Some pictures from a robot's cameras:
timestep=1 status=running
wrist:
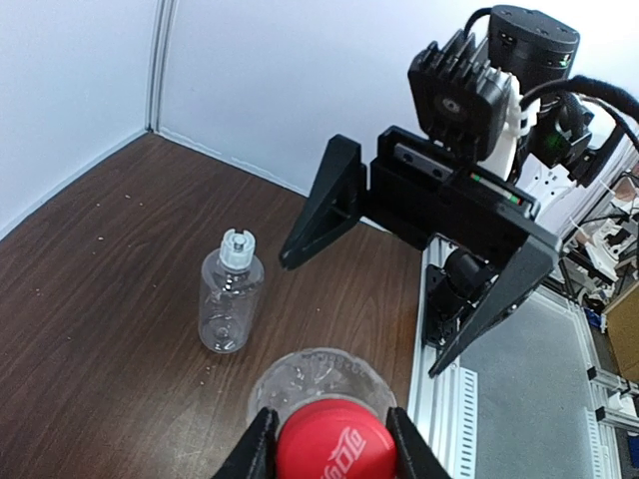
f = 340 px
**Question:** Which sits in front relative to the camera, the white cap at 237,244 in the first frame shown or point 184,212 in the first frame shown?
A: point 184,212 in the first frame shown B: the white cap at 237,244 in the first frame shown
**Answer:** B

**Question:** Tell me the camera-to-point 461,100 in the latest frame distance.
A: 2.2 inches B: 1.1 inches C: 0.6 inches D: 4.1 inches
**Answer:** D

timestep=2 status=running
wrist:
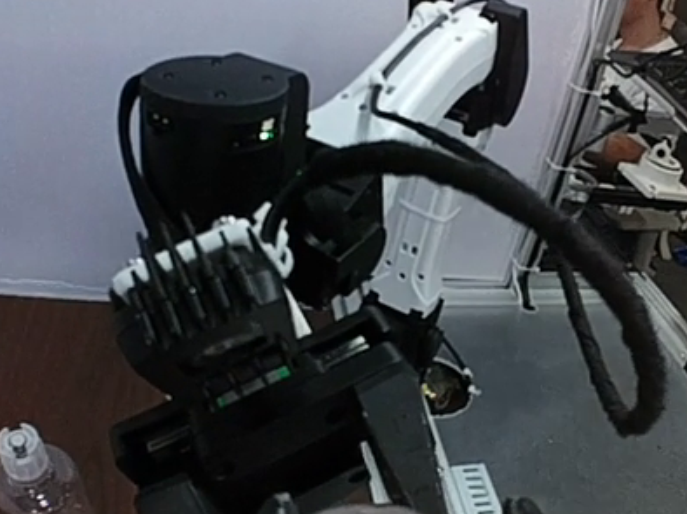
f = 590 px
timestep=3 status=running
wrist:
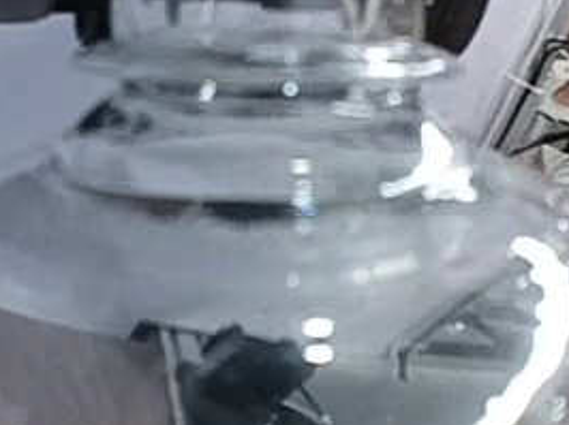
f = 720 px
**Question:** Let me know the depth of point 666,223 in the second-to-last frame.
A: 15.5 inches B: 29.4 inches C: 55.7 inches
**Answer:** C

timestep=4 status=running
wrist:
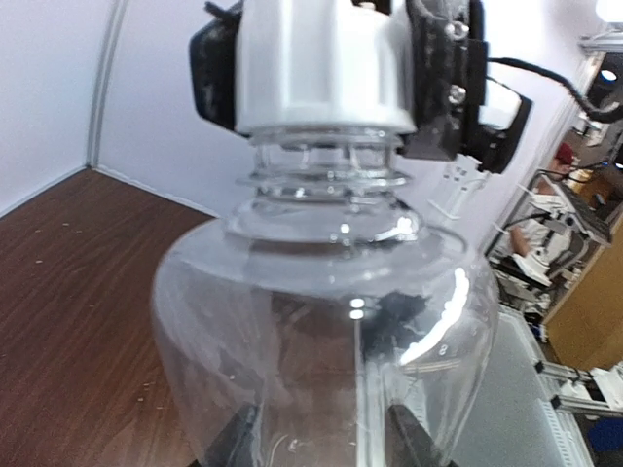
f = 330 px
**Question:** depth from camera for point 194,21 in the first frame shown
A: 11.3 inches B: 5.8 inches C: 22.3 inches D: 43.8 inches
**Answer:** C

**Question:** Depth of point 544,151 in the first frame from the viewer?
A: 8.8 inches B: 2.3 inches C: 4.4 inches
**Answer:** A

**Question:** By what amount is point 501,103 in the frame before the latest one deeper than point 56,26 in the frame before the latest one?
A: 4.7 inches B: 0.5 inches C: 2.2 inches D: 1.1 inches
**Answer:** A

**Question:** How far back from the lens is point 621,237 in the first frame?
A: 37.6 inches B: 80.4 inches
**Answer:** A

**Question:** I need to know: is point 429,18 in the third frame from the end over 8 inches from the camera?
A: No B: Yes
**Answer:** B

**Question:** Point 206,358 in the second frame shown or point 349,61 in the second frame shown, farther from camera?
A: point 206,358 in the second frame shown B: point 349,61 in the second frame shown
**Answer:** B

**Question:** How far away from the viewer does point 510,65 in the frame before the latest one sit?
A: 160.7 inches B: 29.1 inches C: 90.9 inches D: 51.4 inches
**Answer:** B

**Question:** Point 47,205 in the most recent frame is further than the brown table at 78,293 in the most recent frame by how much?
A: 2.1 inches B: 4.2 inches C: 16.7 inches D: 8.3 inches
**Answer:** B

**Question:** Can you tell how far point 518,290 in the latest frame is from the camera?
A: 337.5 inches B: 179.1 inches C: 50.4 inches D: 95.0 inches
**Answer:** C

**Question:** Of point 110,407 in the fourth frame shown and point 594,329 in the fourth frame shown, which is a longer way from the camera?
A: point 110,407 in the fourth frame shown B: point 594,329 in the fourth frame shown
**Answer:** B

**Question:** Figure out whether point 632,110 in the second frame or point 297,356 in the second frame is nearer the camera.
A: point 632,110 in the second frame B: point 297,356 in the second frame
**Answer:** B

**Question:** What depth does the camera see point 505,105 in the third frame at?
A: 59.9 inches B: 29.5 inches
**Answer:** B

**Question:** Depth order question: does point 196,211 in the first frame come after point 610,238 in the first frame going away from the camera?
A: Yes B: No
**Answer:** B

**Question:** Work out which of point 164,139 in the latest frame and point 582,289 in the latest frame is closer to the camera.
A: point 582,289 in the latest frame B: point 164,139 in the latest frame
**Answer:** B

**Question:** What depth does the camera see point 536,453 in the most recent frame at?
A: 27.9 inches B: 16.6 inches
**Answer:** B

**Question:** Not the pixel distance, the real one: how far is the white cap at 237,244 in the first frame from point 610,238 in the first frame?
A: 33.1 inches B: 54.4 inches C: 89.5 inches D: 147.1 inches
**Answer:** B

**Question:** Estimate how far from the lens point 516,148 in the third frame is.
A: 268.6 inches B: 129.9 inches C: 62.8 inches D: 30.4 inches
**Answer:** D

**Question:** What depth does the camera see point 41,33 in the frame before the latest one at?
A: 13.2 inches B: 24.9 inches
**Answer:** B

